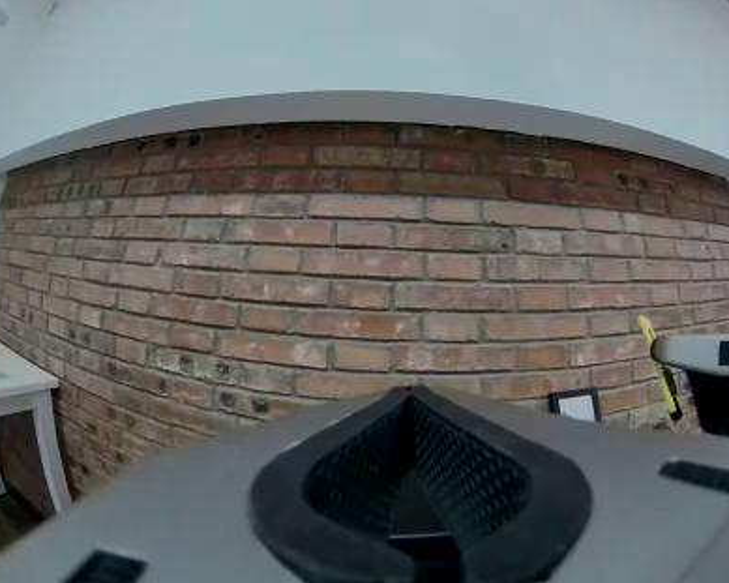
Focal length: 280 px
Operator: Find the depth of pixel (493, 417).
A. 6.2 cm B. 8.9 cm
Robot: B
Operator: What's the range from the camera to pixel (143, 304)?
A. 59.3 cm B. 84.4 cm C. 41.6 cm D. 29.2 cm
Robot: A
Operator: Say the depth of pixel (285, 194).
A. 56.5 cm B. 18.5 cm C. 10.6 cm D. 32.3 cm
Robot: A
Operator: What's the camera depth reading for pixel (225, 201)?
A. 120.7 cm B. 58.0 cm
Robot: B
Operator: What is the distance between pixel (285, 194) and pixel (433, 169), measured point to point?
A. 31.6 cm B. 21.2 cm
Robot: A
